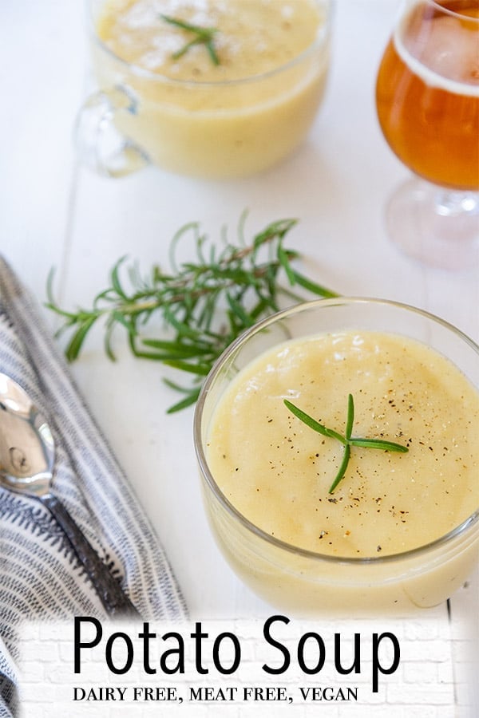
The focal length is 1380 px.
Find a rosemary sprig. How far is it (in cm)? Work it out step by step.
Position in the image: (192, 301)
Endpoints: (65, 349), (298, 255)
Span in the image = √((298 - 65)² + (349 - 255)²) = 251 px
True span ≈ 10.5 cm
Distance from the camera = focal length × true span / span in the image = 1380 × 10.5 / 251 = 57.7 cm
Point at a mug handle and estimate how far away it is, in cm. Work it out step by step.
Position in the image: (106, 135)
Endpoints: (100, 90), (115, 176)
Span in the image = √((115 - 100)² + (176 - 90)²) = 87 px
True span ≈ 3.9 cm
Distance from the camera = focal length × true span / span in the image = 1380 × 3.9 / 87 = 61.9 cm
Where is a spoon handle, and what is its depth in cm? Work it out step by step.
Position in the image: (92, 562)
Endpoints: (47, 494), (128, 617)
Span in the image = √((128 - 47)² + (617 - 494)²) = 147 px
True span ≈ 5.4 cm
Distance from the camera = focal length × true span / span in the image = 1380 × 5.4 / 147 = 50.7 cm
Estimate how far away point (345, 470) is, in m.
0.464
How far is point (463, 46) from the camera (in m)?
0.544
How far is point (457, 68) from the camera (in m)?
0.546
